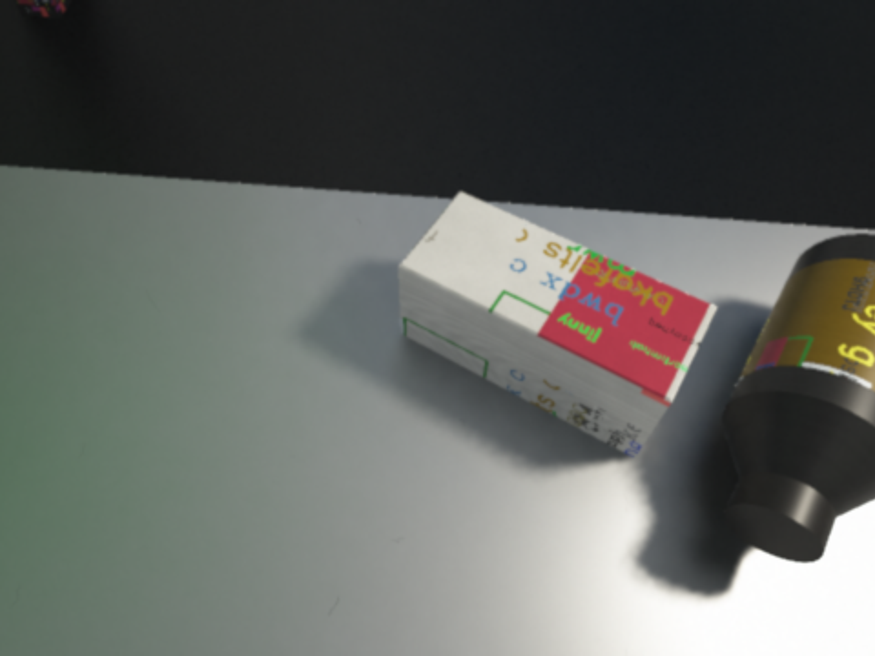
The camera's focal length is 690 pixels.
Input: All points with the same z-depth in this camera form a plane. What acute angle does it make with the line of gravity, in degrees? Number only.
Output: 57
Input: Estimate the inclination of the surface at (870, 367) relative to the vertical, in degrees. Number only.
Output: 87
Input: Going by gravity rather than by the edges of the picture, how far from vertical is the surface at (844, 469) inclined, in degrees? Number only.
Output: 50
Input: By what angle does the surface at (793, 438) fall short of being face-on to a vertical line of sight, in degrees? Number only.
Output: 42
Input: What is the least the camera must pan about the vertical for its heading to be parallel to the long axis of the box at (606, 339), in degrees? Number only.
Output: 61
